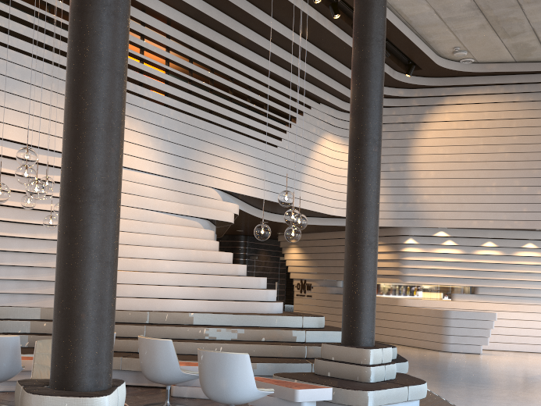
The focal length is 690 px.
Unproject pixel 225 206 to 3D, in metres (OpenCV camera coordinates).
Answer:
(-0.77, 0.06, 11.70)

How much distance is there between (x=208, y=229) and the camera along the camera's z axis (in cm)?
1092

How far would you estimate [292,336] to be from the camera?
371 inches

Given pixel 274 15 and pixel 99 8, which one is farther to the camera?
pixel 274 15

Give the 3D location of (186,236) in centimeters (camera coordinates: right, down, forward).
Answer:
(-127, 51, 1043)

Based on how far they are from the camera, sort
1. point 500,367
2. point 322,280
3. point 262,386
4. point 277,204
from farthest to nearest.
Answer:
point 322,280, point 277,204, point 500,367, point 262,386

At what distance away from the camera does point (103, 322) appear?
401 centimetres

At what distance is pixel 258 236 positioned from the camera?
22.2 feet

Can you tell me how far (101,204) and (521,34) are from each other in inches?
447

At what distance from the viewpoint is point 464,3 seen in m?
12.0

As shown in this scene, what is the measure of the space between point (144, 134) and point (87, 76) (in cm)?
582

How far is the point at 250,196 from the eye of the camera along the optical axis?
1248 cm

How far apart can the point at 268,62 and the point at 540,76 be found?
20.0ft

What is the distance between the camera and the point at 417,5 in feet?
39.8

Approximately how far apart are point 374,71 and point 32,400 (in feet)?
18.5

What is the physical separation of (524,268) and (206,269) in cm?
886

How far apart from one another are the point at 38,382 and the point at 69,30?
7.15 ft

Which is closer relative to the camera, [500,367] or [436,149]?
[500,367]

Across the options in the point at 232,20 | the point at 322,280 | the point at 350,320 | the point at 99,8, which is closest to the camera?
the point at 99,8

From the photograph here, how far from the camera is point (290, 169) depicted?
13.7 metres

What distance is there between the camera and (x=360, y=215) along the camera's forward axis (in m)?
7.88

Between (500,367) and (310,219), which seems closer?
(500,367)

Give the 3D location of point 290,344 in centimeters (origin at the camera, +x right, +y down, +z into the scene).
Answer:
(27, 190, 916)
